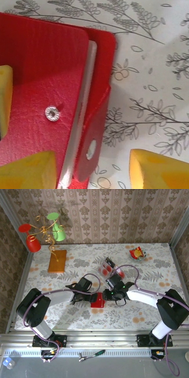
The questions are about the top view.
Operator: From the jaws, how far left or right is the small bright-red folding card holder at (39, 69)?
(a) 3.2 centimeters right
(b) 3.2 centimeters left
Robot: b
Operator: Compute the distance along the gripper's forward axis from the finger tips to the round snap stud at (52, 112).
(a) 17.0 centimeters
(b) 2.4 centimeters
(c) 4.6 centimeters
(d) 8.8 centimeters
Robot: c
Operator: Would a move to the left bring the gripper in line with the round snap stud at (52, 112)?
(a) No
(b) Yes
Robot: b
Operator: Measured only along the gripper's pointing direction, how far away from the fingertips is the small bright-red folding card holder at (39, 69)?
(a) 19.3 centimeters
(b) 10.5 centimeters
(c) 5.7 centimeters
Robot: c
